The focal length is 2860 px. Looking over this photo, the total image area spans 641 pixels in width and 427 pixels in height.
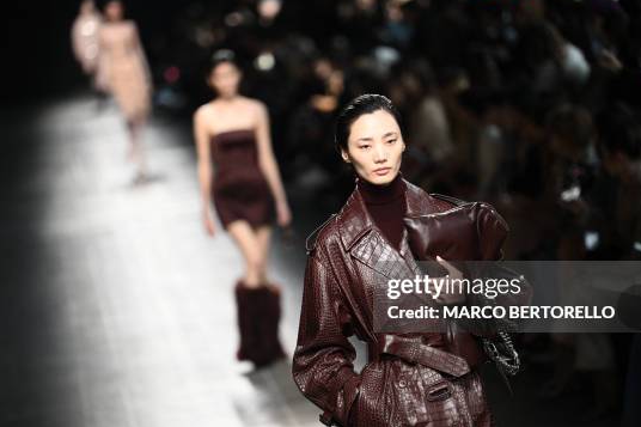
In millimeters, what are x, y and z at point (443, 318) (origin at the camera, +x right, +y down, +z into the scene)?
(299, 257, 6970)

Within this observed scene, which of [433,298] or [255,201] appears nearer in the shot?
[433,298]

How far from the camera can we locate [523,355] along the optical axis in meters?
13.7

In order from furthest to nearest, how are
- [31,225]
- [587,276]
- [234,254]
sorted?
[31,225] → [234,254] → [587,276]

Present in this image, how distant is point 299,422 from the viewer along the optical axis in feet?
42.3

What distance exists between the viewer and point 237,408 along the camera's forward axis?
44.3 feet

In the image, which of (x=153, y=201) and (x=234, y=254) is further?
(x=153, y=201)

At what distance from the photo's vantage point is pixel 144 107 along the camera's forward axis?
88.4ft

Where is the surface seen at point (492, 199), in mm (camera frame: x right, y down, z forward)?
(955, -80, 15895)

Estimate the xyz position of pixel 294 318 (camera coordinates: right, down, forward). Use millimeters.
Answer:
(-148, 606, 16452)

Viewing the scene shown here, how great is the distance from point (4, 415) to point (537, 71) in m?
5.31

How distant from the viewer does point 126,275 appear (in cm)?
1967

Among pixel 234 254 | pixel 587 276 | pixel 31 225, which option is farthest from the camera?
pixel 31 225

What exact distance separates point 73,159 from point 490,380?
17.9 metres

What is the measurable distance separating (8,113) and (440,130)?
23.3m

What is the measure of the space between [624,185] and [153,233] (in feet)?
34.8

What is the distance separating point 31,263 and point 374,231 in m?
14.1

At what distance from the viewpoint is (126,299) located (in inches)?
720

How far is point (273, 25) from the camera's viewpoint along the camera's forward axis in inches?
1257

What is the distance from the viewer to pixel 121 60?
26602mm

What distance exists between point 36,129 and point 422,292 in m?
30.2

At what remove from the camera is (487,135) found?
16786mm

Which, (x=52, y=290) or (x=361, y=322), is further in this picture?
(x=52, y=290)
